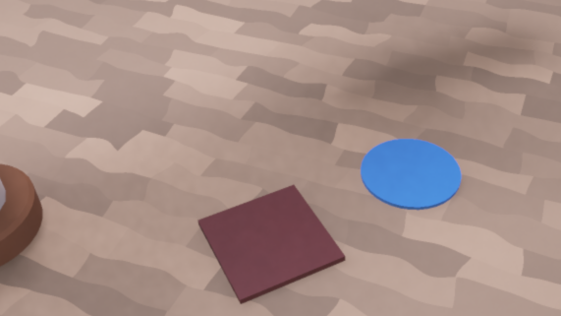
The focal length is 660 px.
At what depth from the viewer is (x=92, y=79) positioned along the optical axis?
0.80 meters

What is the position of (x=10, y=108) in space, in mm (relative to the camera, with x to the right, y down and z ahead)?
(-313, -57, 760)

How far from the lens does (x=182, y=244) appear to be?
0.60 meters

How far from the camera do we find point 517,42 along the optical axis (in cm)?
81.8

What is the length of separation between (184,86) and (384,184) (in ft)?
0.92

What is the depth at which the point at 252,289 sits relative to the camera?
1.806ft

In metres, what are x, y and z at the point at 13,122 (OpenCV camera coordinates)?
(-0.302, -0.040, 0.741)

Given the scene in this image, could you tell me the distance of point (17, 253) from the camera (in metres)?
0.59

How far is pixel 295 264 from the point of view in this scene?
569mm

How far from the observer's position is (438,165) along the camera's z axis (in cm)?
65.6

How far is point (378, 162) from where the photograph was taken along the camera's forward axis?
2.173ft

